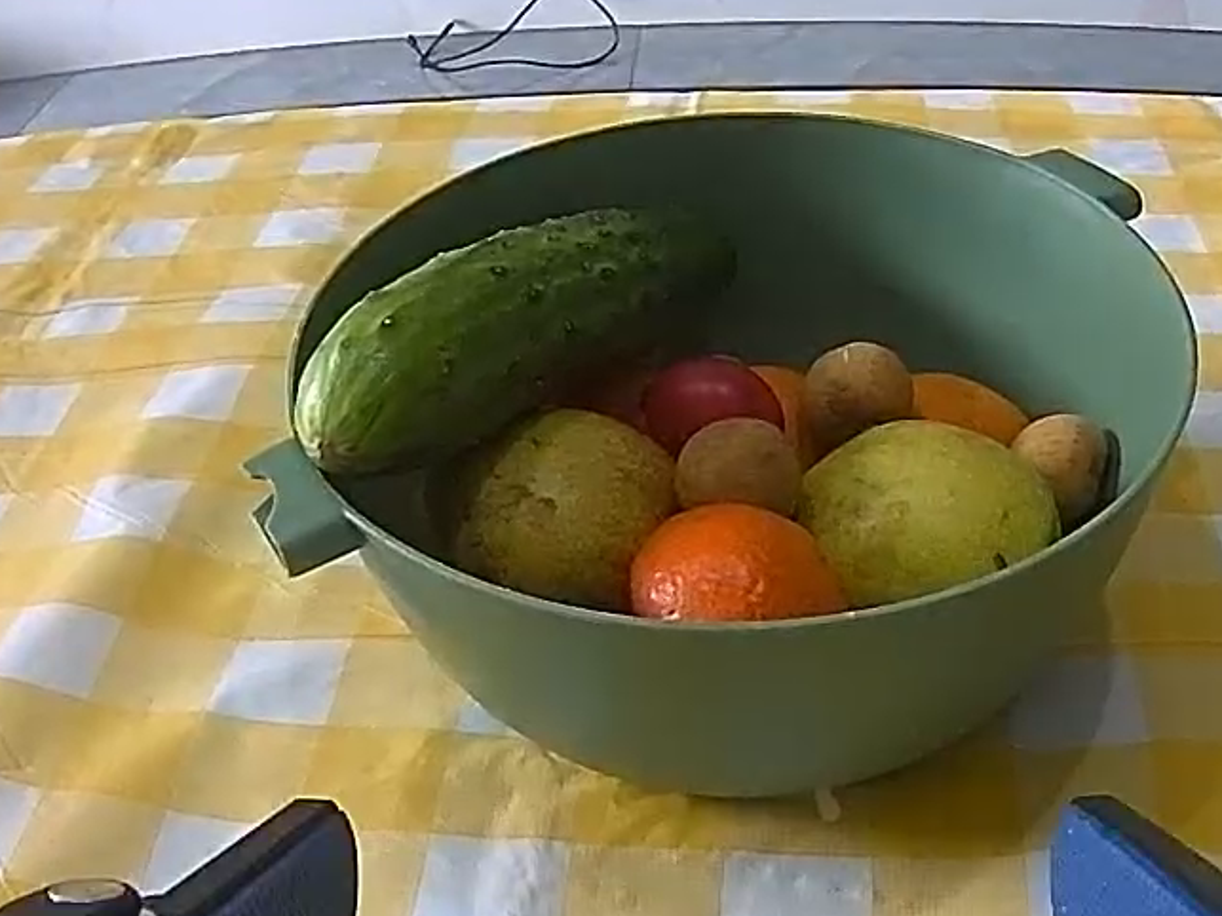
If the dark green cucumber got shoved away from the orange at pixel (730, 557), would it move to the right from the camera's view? No
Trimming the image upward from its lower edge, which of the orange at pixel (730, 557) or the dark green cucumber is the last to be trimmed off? The dark green cucumber
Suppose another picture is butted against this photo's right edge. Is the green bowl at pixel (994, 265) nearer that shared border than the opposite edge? Yes
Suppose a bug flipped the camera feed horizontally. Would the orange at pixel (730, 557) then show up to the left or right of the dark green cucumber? Left
